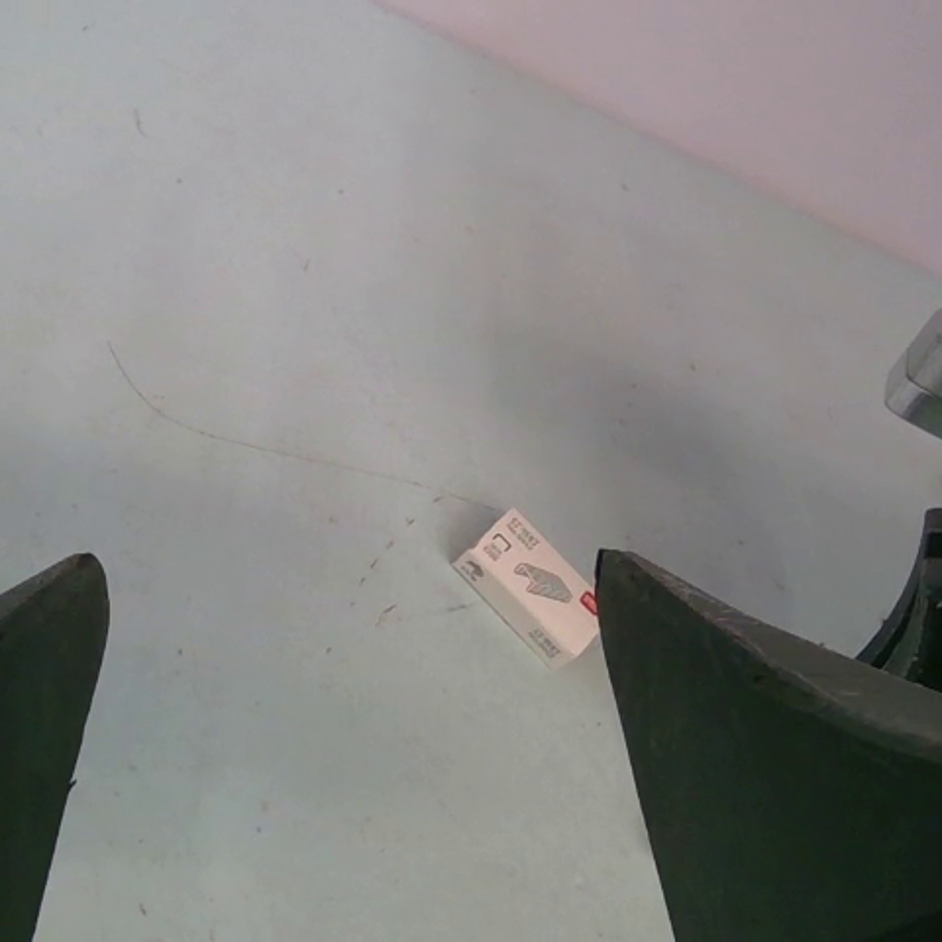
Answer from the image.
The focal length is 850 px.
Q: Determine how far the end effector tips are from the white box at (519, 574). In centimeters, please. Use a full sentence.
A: The gap from the gripper tips to the white box at (519, 574) is around 17.0 centimeters.
